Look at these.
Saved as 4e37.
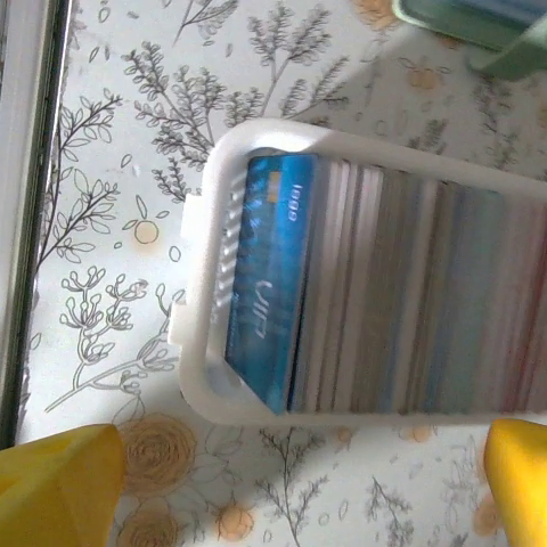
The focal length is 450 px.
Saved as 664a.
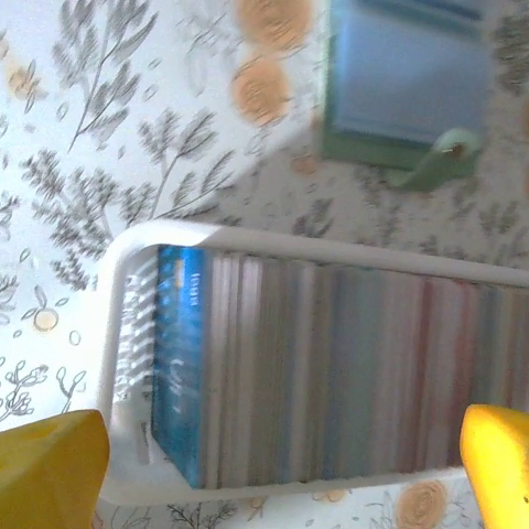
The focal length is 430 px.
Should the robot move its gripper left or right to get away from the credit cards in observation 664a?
Right
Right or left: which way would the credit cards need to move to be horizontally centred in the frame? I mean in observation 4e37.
Left
